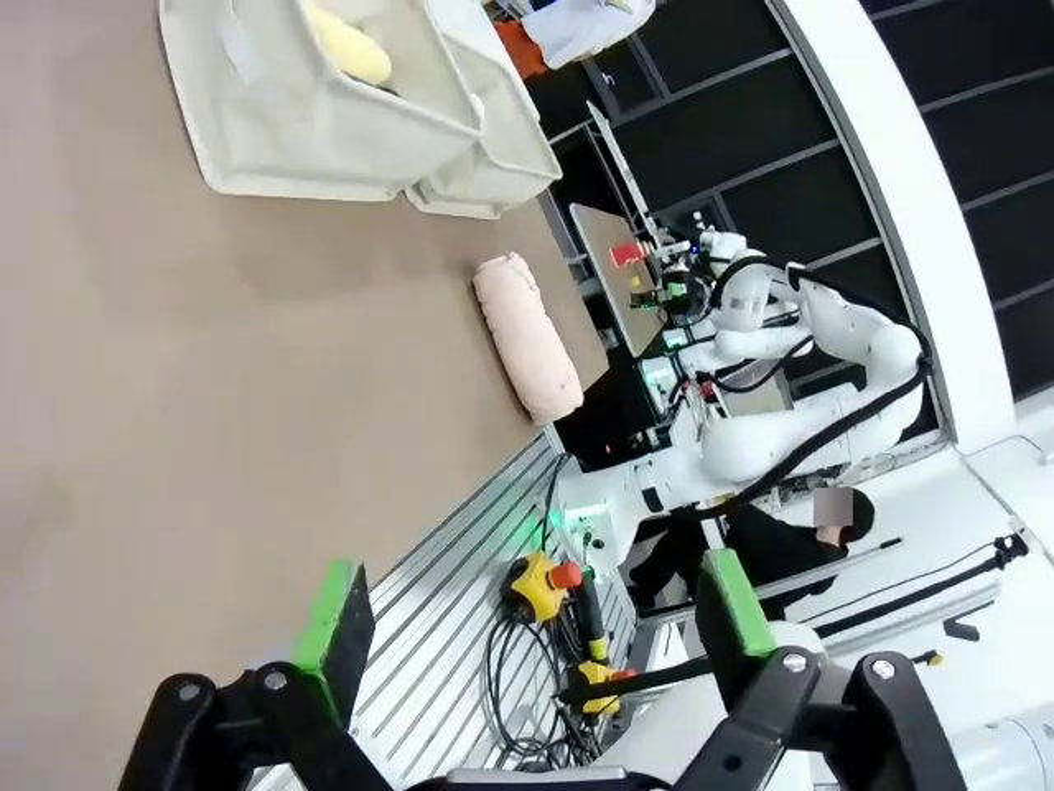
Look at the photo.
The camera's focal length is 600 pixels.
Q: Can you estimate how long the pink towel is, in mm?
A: 210
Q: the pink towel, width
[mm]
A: 78
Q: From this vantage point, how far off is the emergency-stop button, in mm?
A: 831
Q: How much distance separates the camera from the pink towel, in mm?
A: 716
